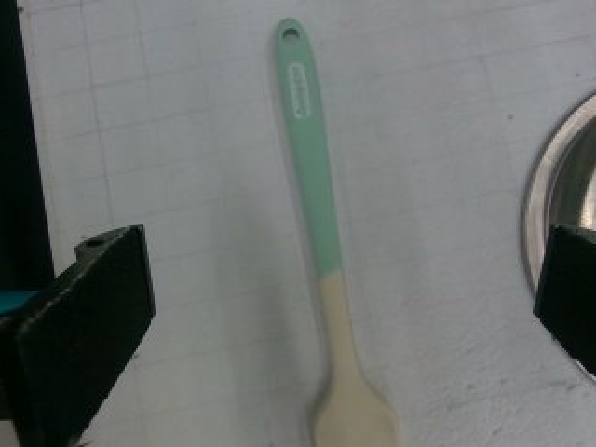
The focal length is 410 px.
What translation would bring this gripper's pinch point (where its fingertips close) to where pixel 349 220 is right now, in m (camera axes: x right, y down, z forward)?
(0.011, -0.007, 0.053)

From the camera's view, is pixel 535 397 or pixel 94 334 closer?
pixel 94 334

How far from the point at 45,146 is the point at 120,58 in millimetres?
49

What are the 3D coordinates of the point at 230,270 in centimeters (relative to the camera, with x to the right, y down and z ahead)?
(-2.7, 1.9, 16.4)

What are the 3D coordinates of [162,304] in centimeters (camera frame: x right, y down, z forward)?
(-5.4, 3.3, 16.3)

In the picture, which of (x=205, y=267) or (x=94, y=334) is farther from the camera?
(x=205, y=267)

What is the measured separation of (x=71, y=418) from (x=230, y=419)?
0.107m

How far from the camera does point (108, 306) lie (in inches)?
2.96

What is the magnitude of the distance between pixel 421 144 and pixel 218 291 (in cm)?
10.3

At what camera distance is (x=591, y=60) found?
171 mm

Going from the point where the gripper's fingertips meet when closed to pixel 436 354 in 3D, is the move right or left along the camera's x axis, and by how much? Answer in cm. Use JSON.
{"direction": "right", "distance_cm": 4.6}

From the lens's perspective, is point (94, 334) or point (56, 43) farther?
point (56, 43)

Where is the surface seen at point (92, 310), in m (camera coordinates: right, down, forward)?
(-0.036, 0.015, 0.070)

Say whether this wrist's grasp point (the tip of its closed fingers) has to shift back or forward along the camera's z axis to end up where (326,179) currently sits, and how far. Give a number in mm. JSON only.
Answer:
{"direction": "forward", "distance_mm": 55}

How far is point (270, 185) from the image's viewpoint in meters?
0.168

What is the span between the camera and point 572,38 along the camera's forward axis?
0.172 metres

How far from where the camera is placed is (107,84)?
17.2 cm

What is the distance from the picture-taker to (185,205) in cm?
16.7

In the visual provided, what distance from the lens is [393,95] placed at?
17.1cm

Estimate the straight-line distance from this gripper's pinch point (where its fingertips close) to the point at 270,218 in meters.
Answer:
0.058

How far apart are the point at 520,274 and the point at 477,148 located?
0.055 metres

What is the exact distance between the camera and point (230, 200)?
0.167 metres

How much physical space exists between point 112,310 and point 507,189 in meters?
0.154

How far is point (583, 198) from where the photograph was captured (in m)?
0.162
